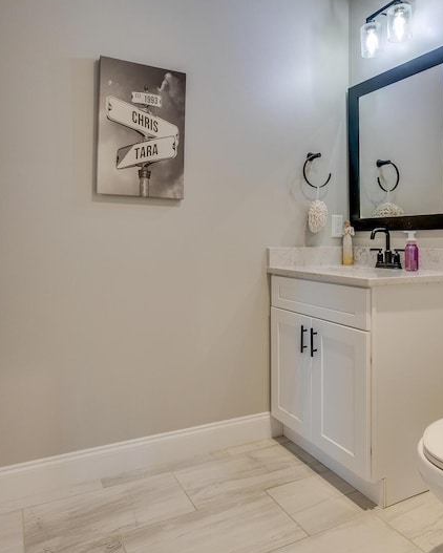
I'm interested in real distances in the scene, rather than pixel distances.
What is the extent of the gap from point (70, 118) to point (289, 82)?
3.93ft

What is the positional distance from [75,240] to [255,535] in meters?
1.35

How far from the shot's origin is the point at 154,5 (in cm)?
192

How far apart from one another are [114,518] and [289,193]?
66.3 inches

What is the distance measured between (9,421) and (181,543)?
85 cm

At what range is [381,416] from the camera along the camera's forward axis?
1.73 meters

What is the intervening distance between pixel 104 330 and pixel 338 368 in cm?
105

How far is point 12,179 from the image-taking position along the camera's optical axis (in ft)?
5.75

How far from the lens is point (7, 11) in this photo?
167cm

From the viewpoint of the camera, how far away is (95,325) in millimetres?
1980

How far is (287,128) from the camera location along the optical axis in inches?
90.1

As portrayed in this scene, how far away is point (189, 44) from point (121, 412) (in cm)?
180

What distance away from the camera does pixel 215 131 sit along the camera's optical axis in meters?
2.12

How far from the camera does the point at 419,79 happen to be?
200 centimetres

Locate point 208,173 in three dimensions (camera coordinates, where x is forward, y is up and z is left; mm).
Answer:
(2121, 526, 66)

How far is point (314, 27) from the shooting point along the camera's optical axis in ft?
7.58

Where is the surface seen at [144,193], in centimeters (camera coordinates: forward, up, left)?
(197, 39, 36)

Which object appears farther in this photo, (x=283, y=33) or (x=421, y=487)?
(x=283, y=33)

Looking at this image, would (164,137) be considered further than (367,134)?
No

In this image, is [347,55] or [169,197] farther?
[347,55]

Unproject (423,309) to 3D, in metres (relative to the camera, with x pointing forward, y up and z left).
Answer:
(1.81, -0.13, -0.85)
